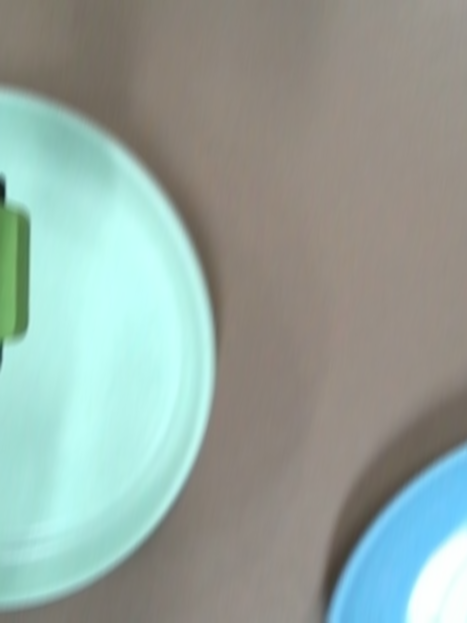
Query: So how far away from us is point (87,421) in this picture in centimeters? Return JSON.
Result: {"value_cm": 25.9}
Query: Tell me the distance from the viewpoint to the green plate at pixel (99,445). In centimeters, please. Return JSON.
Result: {"value_cm": 25.8}
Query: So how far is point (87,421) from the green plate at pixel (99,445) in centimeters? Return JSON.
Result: {"value_cm": 1.1}
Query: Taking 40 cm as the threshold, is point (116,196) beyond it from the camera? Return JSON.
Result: {"value": false}
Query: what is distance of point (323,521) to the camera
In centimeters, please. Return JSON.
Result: {"value_cm": 25.4}
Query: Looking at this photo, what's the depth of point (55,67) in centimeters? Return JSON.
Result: {"value_cm": 25.9}
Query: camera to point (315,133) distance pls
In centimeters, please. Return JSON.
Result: {"value_cm": 24.7}
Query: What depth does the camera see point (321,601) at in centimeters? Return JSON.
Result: {"value_cm": 25.6}
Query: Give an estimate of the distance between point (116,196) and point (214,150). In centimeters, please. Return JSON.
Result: {"value_cm": 4.2}
